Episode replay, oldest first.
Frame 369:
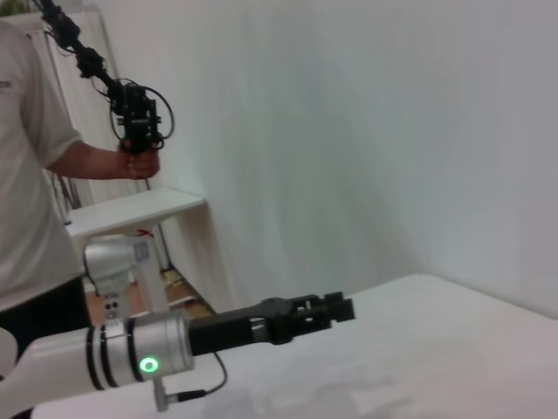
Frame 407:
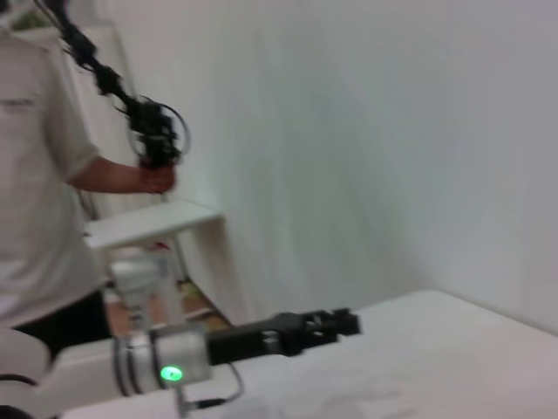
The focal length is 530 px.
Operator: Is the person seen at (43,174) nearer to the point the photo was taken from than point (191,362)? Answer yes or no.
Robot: No
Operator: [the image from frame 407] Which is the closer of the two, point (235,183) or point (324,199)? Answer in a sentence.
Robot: Looking at point (235,183) and point (324,199), the camera sits closer to point (324,199).
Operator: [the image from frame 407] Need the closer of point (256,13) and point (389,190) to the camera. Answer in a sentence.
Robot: Of point (389,190) and point (256,13), the one nearer the lens is point (389,190).
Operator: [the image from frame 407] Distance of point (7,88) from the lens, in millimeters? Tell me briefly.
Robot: The depth of point (7,88) is 944 millimeters.
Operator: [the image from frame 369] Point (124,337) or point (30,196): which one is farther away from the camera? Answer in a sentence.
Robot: Of the pair point (124,337) and point (30,196), the one farther out is point (30,196).
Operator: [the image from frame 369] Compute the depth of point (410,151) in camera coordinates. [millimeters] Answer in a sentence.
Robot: From where the picture was taken, point (410,151) is about 827 millimeters away.
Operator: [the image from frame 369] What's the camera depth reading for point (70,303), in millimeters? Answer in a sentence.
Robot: As far as I can tell, point (70,303) is 1083 millimeters from the camera.
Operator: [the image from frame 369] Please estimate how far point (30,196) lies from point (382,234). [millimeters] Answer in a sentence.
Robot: Point (382,234) lies at a distance from point (30,196) of about 657 millimeters.
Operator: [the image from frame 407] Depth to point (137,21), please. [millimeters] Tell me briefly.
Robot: The depth of point (137,21) is 2474 millimeters.
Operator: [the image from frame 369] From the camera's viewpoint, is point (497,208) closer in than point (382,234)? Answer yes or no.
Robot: Yes
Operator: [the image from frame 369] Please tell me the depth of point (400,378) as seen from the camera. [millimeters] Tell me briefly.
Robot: The distance between the lens and point (400,378) is 614 millimeters.
